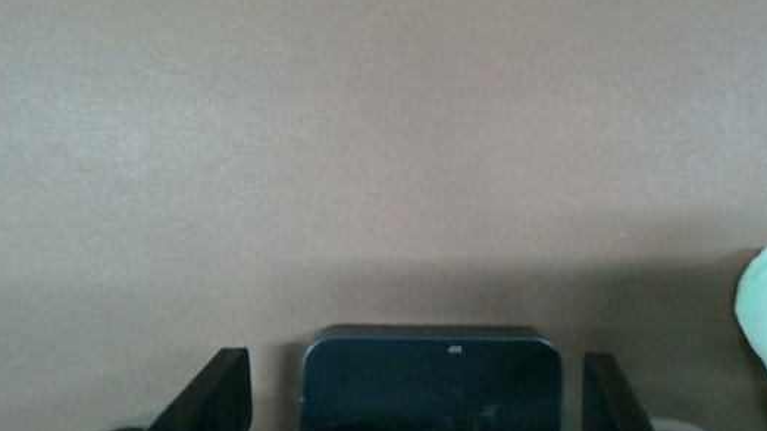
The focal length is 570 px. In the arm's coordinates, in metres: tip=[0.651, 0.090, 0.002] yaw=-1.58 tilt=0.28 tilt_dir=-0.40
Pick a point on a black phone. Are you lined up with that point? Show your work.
Black phone: pixel (431, 392)
Where the gripper would land: (421, 366)
Offset right in the image ≈ 0.002 m
Offset up in the image ≈ -0.007 m
Image right, in the arm's axes = (cos(yaw), sin(yaw)) = (cos(-1.58), sin(-1.58)) = (-0.009, -1.000)
Image up, in the arm's axes = (-sin(yaw), cos(yaw)) = (1.000, -0.009)
Move = offset right × image right + offset up × image up = 0.002 × (-0.009, -1.000) + (-0.007) × (1.000, -0.009) = (-0.007, -0.002) m
New position = tip + move = (0.651, 0.090) + (-0.007, -0.002) = (0.644, 0.088) m
Length of the move = √((-0.007)² + (-0.002)²) = 0.007 m
Lined up (within 0.02 m)? 0.007 < 0.02, so yes
